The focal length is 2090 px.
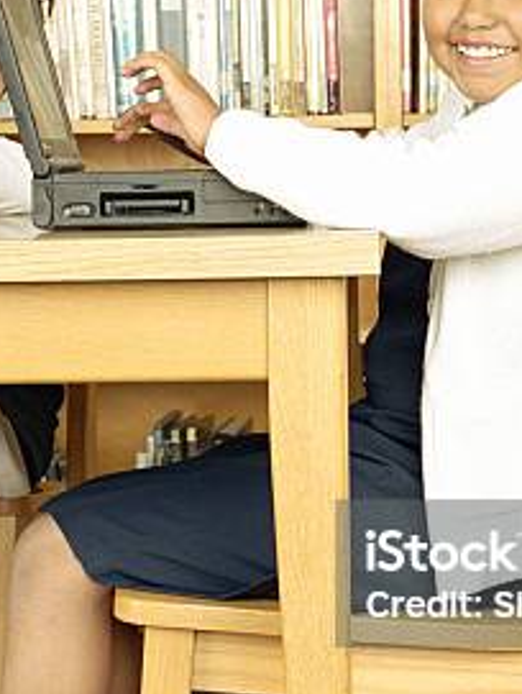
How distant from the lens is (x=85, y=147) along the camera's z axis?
364cm

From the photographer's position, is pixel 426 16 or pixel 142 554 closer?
pixel 142 554

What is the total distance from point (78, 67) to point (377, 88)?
503mm

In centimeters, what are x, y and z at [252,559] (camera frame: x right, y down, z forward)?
(-1, 18, 178)

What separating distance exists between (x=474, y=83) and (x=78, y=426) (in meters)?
0.93

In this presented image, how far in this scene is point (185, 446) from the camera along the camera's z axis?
349 cm

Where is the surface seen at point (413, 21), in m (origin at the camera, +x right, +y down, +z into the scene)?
(0.25, -0.53, 3.41)

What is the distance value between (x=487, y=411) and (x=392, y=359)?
0.22 meters

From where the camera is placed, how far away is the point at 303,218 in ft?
5.60

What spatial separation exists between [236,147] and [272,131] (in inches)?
1.3

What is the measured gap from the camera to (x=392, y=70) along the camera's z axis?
11.1ft

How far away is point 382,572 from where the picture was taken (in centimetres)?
177

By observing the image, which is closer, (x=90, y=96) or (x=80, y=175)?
(x=80, y=175)

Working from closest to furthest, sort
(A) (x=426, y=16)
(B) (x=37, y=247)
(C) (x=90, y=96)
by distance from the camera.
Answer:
1. (B) (x=37, y=247)
2. (A) (x=426, y=16)
3. (C) (x=90, y=96)

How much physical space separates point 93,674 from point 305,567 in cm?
26

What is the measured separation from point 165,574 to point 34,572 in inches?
4.5

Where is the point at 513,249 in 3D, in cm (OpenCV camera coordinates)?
(22, -8, 177)

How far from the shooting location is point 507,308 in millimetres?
1773

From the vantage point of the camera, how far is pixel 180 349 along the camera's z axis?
1.61m

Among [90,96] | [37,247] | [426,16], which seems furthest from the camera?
[90,96]

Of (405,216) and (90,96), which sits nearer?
(405,216)

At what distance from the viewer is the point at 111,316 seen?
1606mm

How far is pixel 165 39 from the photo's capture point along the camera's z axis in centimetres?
350
